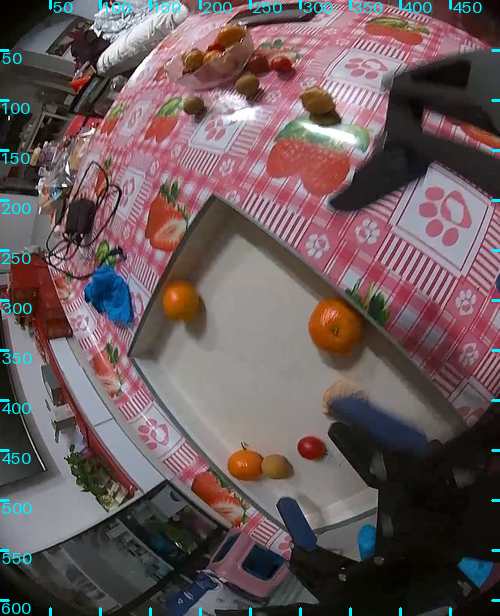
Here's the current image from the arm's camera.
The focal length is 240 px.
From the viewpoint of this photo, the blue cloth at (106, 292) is 301 millimetres away.
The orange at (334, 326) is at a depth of 139 millimetres.
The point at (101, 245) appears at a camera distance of 331 millimetres.
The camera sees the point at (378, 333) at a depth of 152 millimetres.
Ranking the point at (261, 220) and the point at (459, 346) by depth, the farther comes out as the point at (261, 220).
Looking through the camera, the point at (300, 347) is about 182 millimetres away.
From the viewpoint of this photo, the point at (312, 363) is 178 millimetres away.
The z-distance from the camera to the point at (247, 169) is 195 millimetres.
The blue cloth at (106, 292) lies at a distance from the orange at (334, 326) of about 306 millimetres.
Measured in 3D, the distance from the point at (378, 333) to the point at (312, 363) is 56 millimetres.
